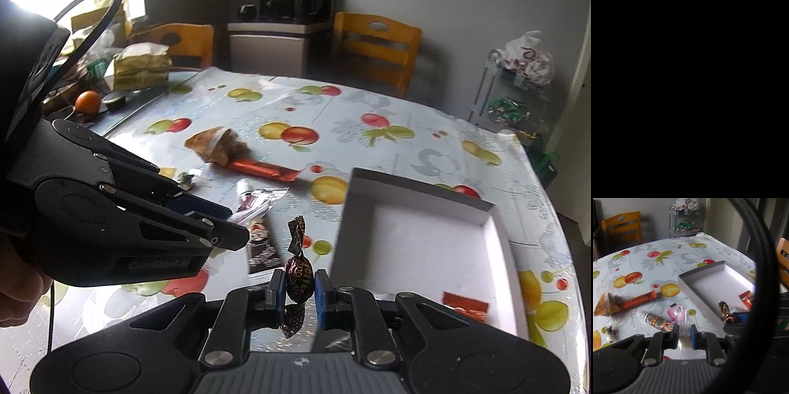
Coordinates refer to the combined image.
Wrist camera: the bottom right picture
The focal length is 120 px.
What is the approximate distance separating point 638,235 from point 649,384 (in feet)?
4.451

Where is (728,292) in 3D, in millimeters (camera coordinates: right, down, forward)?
(106, -11, 325)

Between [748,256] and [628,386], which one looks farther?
[748,256]

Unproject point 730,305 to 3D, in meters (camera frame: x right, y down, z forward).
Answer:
(0.104, 0.024, 0.293)

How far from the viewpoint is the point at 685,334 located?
0.153 m

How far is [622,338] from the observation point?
8.23 inches

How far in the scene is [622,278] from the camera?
1.118 feet

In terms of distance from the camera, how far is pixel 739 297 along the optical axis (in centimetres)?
31.5

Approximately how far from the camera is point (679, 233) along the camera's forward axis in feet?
4.136

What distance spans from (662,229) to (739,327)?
4.851 ft

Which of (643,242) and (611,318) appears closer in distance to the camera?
(611,318)

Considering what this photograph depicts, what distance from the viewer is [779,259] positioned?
0.740 m

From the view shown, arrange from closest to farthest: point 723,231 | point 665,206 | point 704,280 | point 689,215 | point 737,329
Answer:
point 737,329 < point 704,280 < point 665,206 < point 689,215 < point 723,231

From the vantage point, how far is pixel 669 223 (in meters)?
1.232

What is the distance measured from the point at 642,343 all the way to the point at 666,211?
58.77 inches

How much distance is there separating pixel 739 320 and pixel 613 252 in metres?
1.396

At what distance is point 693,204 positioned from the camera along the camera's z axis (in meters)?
0.986
